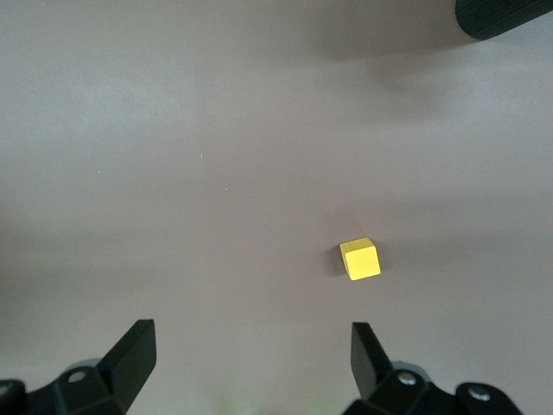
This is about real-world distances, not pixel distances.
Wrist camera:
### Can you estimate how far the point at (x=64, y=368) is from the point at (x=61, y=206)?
12.6 inches.

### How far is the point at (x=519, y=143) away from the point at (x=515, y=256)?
7.7 inches.

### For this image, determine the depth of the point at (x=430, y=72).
20.4 inches.

